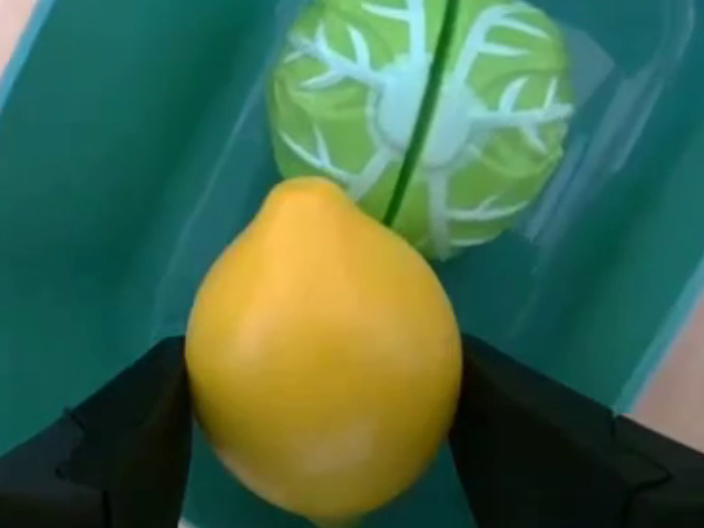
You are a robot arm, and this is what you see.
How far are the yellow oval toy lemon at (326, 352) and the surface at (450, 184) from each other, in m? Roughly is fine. 0.04 m.
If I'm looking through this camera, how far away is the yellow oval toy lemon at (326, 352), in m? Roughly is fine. 0.08 m.
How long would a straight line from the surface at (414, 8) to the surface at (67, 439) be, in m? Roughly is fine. 0.08 m.
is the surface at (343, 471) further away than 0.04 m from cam Yep.
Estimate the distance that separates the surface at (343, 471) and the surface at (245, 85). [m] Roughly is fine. 0.09 m.
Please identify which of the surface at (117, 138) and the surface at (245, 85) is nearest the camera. The surface at (117, 138).
